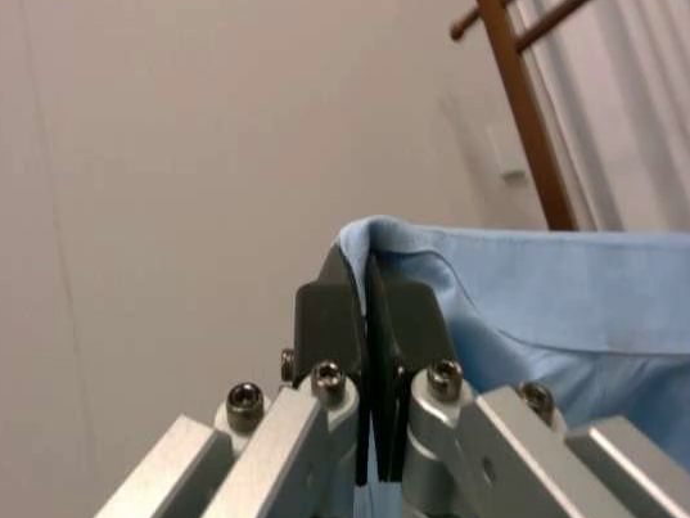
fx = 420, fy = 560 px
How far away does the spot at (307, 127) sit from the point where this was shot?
Around 0.661 m.
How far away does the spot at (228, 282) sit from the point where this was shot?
Around 0.534 m.
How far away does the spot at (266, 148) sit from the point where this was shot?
Around 0.614 m.
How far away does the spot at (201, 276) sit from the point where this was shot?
Around 0.518 m.
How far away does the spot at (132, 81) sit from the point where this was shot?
Around 0.535 m.
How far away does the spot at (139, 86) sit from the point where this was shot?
Around 0.537 m.
